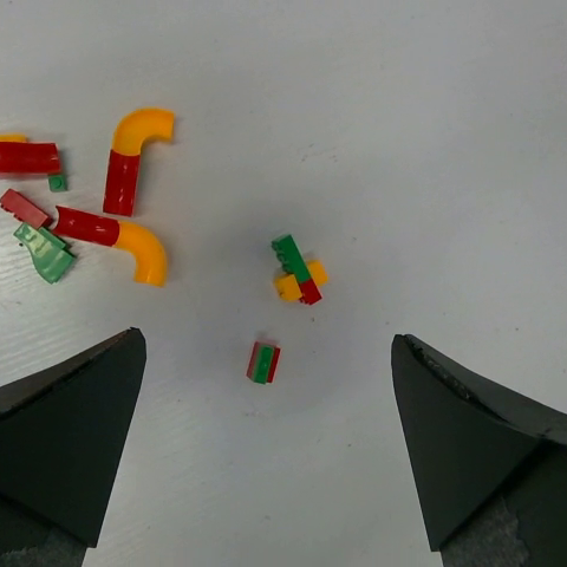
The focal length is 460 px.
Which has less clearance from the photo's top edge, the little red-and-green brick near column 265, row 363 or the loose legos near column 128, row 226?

the loose legos

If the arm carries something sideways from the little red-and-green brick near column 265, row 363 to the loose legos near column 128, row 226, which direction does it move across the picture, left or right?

left

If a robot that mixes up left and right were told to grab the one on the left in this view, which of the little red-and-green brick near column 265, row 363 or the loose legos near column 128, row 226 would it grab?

the little red-and-green brick

